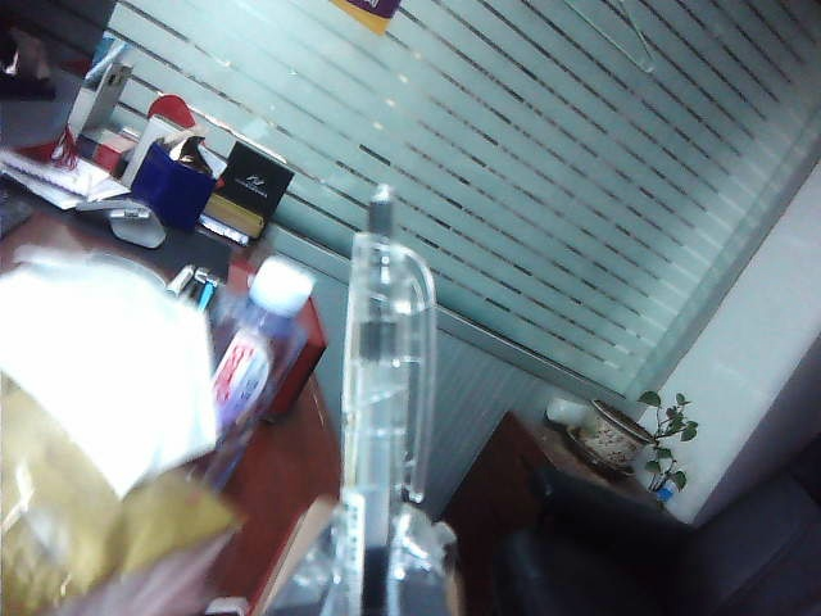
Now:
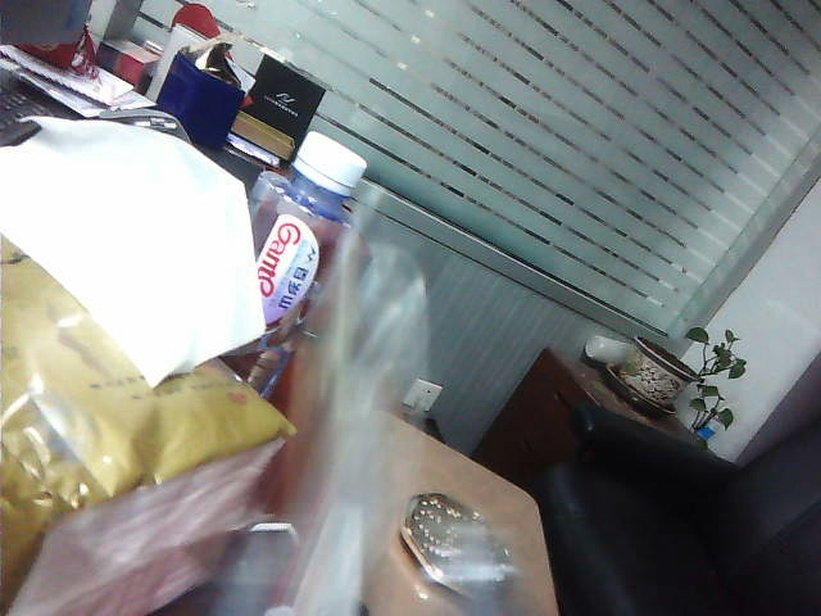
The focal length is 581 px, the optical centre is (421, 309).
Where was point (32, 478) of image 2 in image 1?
[26, 580]
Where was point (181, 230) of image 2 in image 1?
[149, 359]
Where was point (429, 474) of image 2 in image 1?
hidden
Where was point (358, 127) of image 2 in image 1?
[324, 204]
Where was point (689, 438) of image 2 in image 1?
[647, 500]
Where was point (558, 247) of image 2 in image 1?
[518, 314]
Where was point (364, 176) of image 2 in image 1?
[331, 250]
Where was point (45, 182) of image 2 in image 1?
[35, 315]
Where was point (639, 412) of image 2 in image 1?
[598, 475]
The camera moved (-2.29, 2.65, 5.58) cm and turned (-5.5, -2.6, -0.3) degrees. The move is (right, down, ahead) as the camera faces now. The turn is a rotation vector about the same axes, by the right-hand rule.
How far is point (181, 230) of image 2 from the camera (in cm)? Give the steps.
Same point in image 1: (149, 359)
Lens distortion: small
Without the rotation = (149, 359) rotated by (5.5, 2.6, 0.3) degrees = (181, 301)
Shift in y = 301 − 230 = 71 px
Pixels from centre = 301 − 309 = -8 px
Depth = (focal length × move down − pixels from centre × move ahead) / shift = (581 × 2.65 − (-8) × 5.58) / 71 = (1539.65 − (-44.64)) / 71 = 1584.29 / 71 = 22.3 cm
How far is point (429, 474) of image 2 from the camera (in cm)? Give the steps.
Same point in image 1: hidden, so can't triangulate
Depth by eye ≈ 24.5 cm
